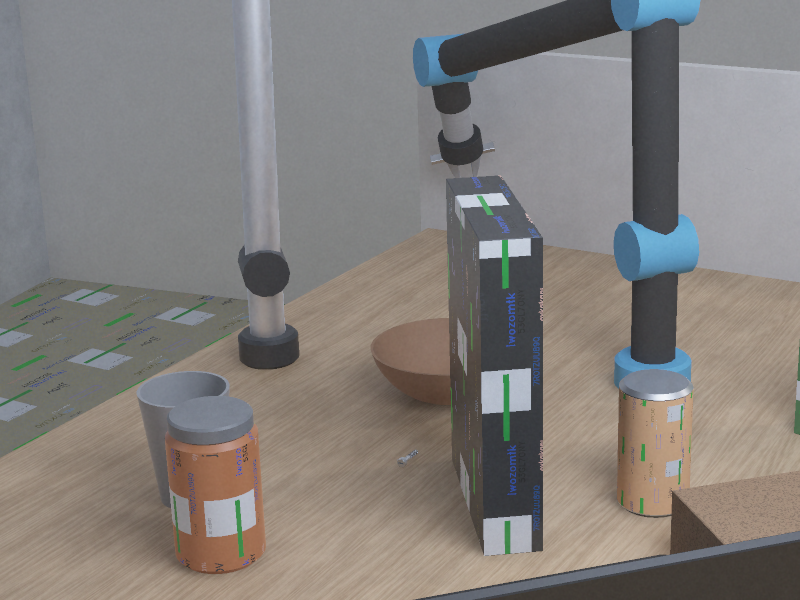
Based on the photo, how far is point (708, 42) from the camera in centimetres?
373.5

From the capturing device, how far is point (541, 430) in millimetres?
1283

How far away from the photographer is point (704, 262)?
2.02m

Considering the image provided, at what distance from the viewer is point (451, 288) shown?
1.41m

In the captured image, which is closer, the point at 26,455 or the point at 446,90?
the point at 26,455

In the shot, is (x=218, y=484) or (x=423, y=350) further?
(x=423, y=350)

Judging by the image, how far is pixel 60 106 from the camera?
14.890 feet

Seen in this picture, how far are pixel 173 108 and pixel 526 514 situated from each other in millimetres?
3260

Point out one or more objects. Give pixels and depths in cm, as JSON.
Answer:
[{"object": "can", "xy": [653, 440], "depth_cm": 134.4}]

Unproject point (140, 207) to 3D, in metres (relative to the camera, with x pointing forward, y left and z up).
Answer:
(4.548, 0.780, 0.278)

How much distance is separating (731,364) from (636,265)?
0.21 meters

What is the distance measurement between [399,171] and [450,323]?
2765 mm

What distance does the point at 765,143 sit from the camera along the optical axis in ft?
6.31

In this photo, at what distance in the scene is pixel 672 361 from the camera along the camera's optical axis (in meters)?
1.63

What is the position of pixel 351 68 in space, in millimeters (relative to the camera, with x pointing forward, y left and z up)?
(4130, 132, 632)

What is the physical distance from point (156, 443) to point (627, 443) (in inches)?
16.93

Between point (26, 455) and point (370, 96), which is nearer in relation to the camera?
point (26, 455)

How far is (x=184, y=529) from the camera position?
1.29 meters
